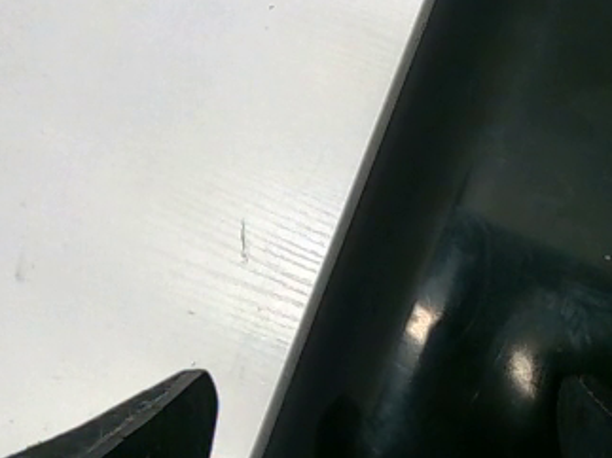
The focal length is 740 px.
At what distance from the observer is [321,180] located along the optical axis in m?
0.352

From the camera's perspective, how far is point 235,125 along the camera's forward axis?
0.365 meters

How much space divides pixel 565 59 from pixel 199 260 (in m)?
0.237

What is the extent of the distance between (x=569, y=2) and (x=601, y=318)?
0.066 metres

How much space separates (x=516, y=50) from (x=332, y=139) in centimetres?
20.4

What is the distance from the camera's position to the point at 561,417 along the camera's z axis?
0.452 feet

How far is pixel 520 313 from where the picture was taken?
0.476 ft

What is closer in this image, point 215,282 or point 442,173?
point 442,173

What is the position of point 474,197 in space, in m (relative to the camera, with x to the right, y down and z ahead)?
(0.034, -0.006, 0.149)

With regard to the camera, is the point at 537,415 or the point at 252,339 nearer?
the point at 537,415

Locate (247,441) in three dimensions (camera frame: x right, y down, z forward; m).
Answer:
(-0.027, 0.098, 0.340)

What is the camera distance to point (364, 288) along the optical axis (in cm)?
15.7

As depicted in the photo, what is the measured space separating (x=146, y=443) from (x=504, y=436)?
6.9 cm

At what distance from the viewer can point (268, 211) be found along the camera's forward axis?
1.165 ft

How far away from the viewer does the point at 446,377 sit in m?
0.145

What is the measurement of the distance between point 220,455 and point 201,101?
16.7cm

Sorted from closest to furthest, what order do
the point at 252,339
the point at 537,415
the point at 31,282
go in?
1. the point at 537,415
2. the point at 252,339
3. the point at 31,282

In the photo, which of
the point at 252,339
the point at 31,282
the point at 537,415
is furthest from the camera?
the point at 31,282

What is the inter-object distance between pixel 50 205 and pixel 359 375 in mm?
263

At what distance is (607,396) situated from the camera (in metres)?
0.119

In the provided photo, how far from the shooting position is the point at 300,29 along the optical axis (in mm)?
366

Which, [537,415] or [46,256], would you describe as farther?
[46,256]

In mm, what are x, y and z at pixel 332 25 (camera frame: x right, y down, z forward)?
(14, -96, 364)
